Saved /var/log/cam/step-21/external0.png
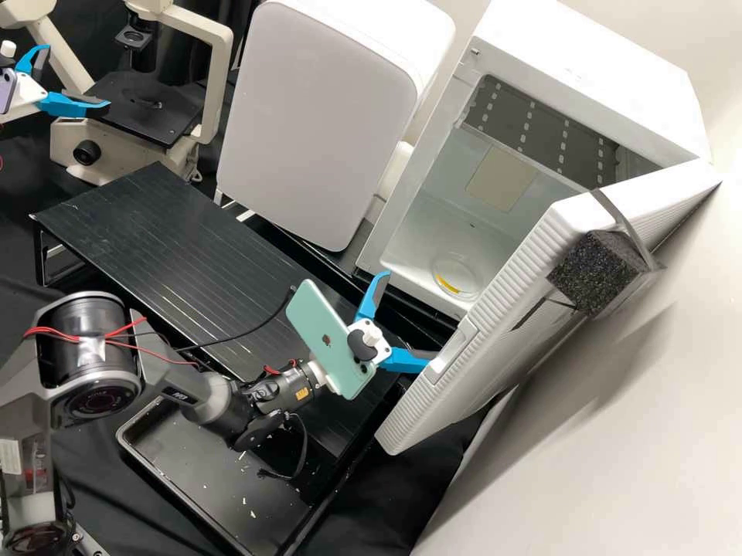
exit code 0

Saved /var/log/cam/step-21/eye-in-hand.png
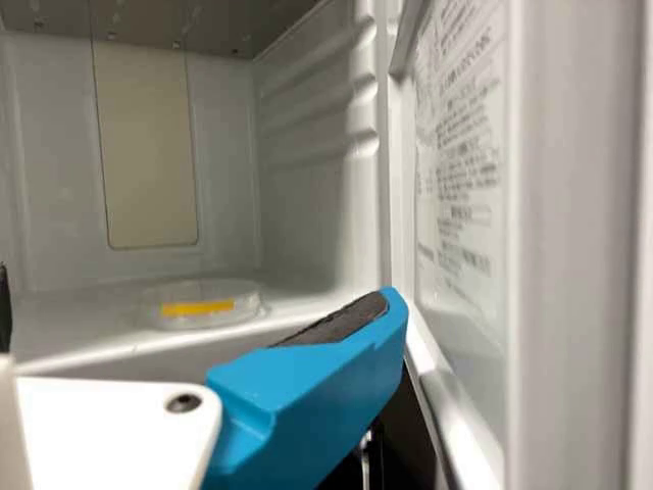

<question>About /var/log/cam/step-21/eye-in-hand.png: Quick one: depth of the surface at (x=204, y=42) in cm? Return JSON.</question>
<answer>{"estimate_cm": 48.0}</answer>
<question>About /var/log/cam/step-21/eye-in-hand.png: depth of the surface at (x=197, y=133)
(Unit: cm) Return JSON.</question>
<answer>{"estimate_cm": 50.7}</answer>
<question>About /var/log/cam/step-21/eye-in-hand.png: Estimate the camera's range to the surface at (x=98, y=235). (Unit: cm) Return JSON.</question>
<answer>{"estimate_cm": 47.7}</answer>
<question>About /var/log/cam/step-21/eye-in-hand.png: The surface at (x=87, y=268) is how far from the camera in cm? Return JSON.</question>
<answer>{"estimate_cm": 47.6}</answer>
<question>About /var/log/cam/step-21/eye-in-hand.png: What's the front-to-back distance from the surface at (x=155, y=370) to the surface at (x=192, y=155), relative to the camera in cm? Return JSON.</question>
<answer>{"estimate_cm": 23.3}</answer>
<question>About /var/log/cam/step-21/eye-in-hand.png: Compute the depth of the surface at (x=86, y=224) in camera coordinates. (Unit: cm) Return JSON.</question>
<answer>{"estimate_cm": 47.3}</answer>
